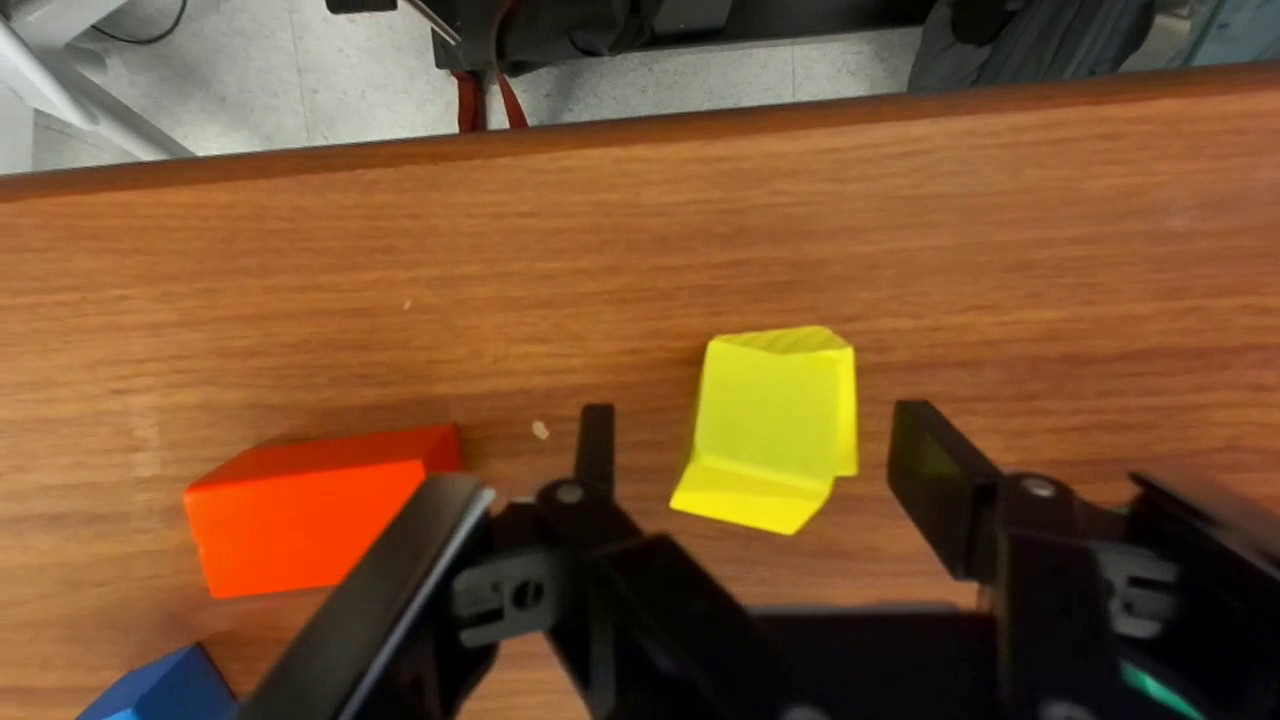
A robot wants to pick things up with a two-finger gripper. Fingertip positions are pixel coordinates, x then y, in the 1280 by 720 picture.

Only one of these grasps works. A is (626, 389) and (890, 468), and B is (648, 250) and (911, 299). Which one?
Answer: A

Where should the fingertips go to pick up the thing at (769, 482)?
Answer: [[650, 392], [878, 435]]

